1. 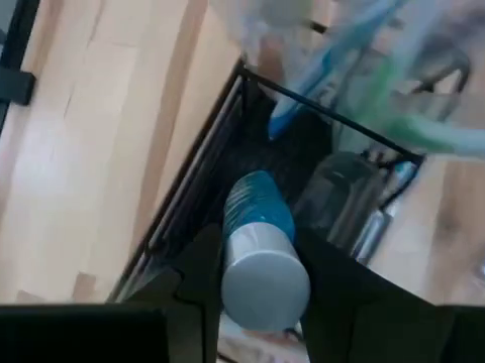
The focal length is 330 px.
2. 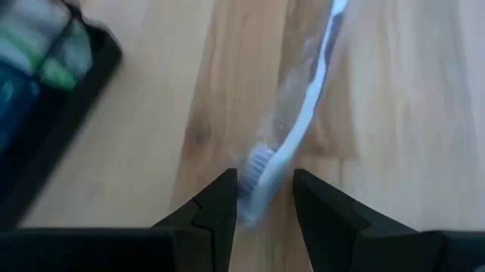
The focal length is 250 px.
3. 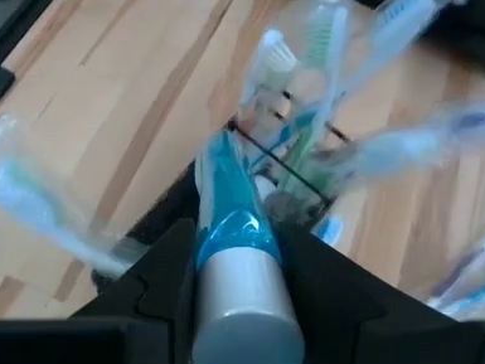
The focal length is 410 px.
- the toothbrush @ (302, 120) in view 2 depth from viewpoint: 12.1 cm.
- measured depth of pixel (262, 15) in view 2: 14.4 cm.
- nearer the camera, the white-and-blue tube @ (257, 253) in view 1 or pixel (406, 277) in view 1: The white-and-blue tube @ (257, 253) in view 1.
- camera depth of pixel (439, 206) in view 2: 10.2 cm.
